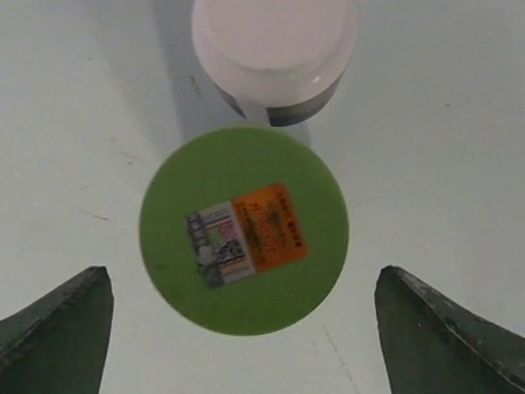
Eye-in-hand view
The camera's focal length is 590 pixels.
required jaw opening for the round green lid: 48 millimeters
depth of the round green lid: 136 millimeters
